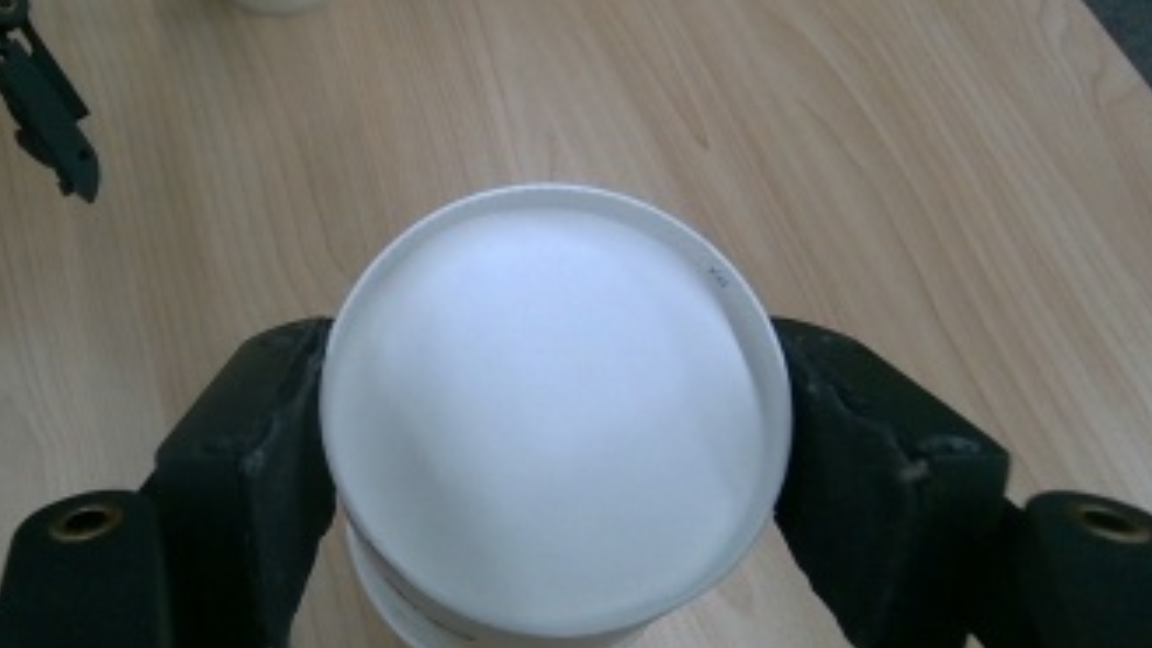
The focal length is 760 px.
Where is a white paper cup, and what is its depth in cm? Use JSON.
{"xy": [558, 411], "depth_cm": 8.7}
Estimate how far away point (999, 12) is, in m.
0.331
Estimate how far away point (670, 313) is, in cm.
9.2
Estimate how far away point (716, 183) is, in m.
0.302
